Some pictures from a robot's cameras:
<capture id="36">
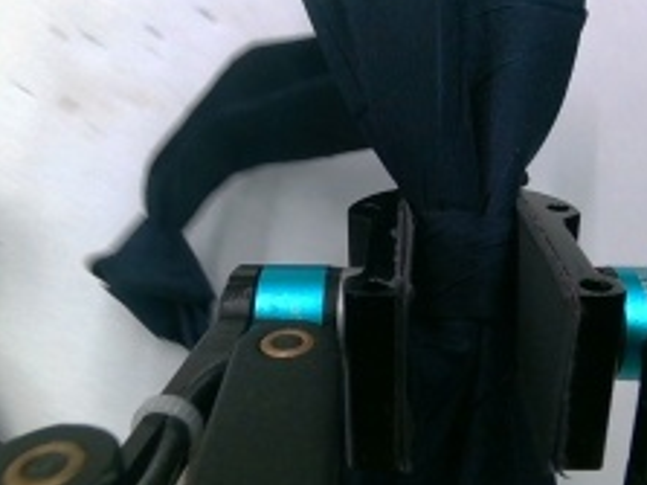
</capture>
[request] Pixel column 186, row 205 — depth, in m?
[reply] 0.146 metres
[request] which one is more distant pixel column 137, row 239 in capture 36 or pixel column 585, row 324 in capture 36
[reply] pixel column 137, row 239 in capture 36
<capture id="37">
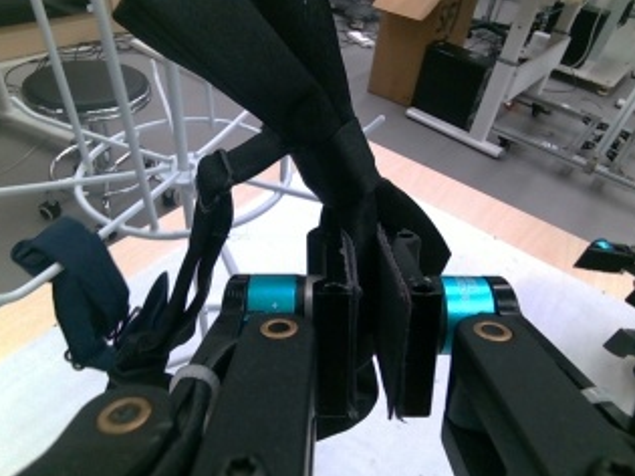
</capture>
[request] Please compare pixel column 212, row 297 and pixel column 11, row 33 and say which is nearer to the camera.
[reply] pixel column 212, row 297
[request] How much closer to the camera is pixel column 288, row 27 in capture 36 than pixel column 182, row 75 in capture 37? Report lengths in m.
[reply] 2.089 metres
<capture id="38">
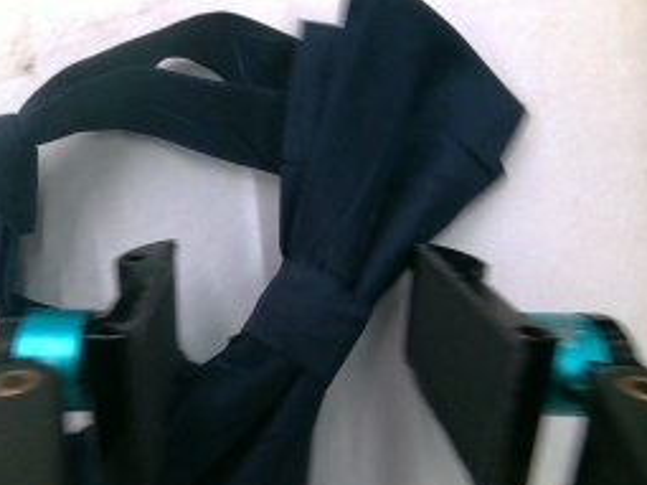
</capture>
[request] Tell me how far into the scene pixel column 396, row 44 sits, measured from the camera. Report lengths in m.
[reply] 0.099 metres
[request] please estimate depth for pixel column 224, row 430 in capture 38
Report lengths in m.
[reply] 0.088 metres
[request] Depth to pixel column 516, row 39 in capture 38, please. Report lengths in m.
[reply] 0.126 metres
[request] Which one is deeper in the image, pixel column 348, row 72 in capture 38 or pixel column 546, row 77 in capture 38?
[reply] pixel column 546, row 77 in capture 38
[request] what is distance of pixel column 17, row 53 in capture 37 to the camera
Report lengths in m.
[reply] 2.135 metres
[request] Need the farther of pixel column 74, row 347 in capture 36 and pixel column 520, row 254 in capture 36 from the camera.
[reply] pixel column 74, row 347 in capture 36
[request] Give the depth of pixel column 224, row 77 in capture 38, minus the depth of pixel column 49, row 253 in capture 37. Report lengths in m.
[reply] -0.057 metres
